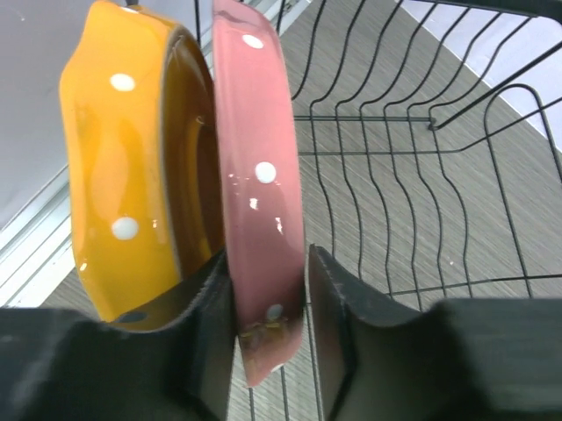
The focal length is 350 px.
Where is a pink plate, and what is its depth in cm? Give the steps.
Position in the image: (260, 177)
Edges: (222, 194), (300, 188)
Size in the image = sqrt((300 - 222)^2 + (194 - 188)^2) = 78 px
Real size ≈ 2.5 cm
Depth = focal length * real size / size in the image = 350 * 2.5 / 78 = 11.2 cm
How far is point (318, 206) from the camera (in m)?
0.320
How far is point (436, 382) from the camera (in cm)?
3.9
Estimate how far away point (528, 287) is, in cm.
37.1
